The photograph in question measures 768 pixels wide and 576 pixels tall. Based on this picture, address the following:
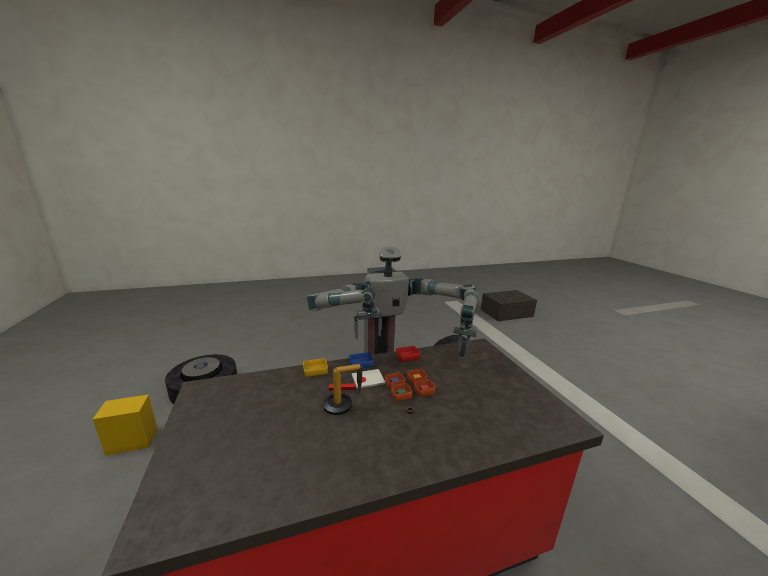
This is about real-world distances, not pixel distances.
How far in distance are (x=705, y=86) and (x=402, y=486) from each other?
386.40 inches

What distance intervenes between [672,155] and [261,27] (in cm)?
877.0

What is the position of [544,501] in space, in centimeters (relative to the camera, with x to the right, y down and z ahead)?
(77.9, 103.6, 156.6)

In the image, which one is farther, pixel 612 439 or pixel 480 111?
pixel 480 111

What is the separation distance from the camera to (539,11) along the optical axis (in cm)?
615.8

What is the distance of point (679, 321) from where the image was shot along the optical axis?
493.4 cm

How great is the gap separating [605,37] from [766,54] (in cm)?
264.7

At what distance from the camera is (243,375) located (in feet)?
5.909

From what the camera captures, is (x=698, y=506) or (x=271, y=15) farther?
(x=271, y=15)

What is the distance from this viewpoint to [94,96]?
15.270ft

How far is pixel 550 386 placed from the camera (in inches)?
130.67

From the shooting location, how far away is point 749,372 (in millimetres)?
3664

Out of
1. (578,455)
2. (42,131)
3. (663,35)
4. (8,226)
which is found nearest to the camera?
(578,455)

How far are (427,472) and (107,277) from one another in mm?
6463

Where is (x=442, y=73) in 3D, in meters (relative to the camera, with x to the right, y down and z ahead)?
(1.087, -3.985, 5.996)

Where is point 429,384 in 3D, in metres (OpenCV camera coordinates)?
(0.247, 0.523, 1.749)

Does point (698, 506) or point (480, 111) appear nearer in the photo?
point (698, 506)

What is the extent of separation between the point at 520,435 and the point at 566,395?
2146 millimetres

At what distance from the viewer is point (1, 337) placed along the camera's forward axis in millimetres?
3937

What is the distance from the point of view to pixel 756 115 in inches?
235.30

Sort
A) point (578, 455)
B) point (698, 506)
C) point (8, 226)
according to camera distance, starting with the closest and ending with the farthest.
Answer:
1. point (578, 455)
2. point (698, 506)
3. point (8, 226)

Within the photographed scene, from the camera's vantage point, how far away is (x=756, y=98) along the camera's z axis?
19.552 ft

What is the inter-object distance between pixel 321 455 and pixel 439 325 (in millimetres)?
3431
